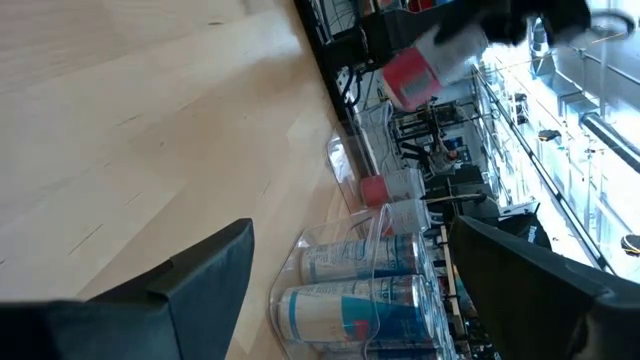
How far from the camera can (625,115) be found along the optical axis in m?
3.16

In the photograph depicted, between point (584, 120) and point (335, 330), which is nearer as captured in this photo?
point (335, 330)

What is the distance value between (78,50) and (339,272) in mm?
275

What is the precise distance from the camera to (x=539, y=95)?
3.94 m

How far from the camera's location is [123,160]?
0.20 m

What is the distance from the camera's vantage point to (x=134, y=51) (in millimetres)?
225

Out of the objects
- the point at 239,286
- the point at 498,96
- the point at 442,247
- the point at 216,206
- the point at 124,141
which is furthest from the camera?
the point at 498,96

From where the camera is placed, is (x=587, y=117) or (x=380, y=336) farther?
(x=587, y=117)

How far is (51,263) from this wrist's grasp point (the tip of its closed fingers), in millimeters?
147

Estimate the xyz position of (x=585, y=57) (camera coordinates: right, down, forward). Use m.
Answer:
(2.915, -1.313, 3.503)

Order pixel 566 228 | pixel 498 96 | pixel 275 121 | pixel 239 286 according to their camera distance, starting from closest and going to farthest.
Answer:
pixel 239 286 < pixel 275 121 < pixel 566 228 < pixel 498 96

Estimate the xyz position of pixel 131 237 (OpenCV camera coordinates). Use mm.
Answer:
(-112, 36, 194)

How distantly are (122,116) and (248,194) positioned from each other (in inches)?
5.33

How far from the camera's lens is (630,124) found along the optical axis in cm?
313.0

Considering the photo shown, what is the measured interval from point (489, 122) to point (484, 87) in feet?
1.45

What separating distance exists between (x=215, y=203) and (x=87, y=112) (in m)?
0.11

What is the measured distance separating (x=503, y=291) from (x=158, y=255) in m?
0.20

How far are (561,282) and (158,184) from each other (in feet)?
0.73

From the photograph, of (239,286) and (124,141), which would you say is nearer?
(239,286)

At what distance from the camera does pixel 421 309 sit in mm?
260

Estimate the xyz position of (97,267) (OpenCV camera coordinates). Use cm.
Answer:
(-11.8, 4.8, 17.2)

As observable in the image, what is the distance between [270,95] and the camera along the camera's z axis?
404 mm

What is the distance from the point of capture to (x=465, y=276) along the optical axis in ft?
0.32

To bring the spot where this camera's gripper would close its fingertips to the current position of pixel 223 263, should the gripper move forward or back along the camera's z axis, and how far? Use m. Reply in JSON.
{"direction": "back", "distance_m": 0.030}

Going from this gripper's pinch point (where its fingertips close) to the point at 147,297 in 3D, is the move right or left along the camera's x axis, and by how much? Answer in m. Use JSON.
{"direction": "left", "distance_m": 0.041}

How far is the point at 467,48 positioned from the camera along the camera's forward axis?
1.192 ft

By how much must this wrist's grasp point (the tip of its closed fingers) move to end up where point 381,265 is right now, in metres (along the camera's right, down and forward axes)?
(0.054, 0.070, 0.219)
